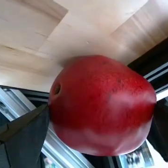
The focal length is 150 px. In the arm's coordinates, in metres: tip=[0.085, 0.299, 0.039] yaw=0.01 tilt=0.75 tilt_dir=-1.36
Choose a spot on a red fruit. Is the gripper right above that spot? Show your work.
Red fruit: at (102, 103)
Spot straight below the gripper: (104, 109)
Error right in the image ~ -0.003 m
Error up in the image ~ 0.016 m
Image right, in the arm's axes = (cos(yaw), sin(yaw)) = (cos(0.01), sin(0.01)) = (1.000, 0.010)
Image up, in the arm's axes = (-sin(yaw), cos(yaw)) = (-0.010, 1.000)
Move = error right * image right + error up * image up = -0.003 * (1.000, 0.010) + 0.016 * (-0.010, 1.000) = (-0.003, 0.016) m
New position = tip + move = (0.085, 0.299) + (-0.003, 0.016) = (0.082, 0.315) m
Distance to move = sqrt((-0.003)**2 + 0.016**2) = 0.016 m
Lined up (within 0.02 m)? 0.016 < 0.02, so yes
